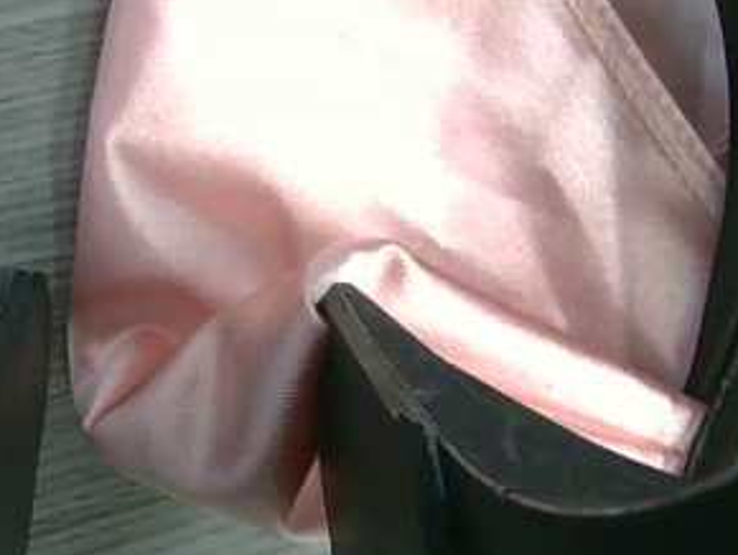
3D distance between the surface at [199, 85] and the surface at [464, 288]: 5.8 centimeters
the surface at [164, 474] camera range: 14.9 centimeters
camera range to the surface at [199, 85]: 15.3 centimeters
camera depth of the surface at [464, 288]: 17.7 centimeters
